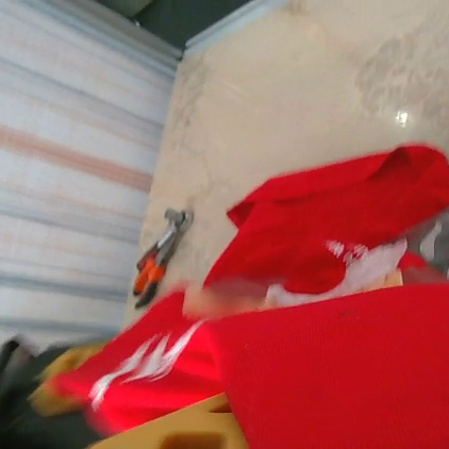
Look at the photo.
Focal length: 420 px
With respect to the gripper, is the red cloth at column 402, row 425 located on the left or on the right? Right
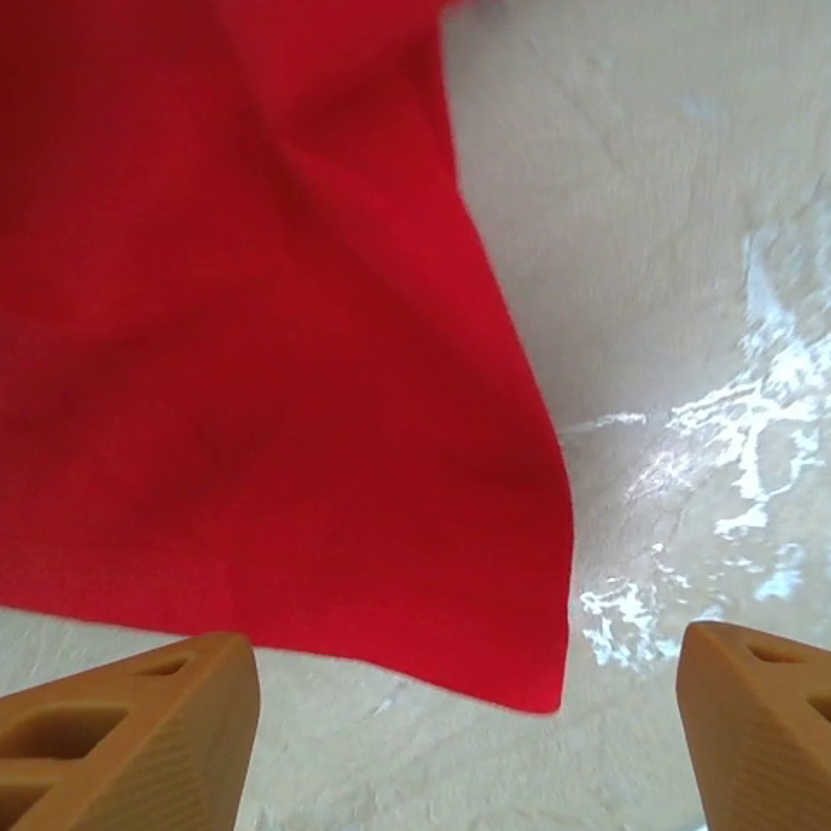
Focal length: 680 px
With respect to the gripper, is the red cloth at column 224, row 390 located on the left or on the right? Left
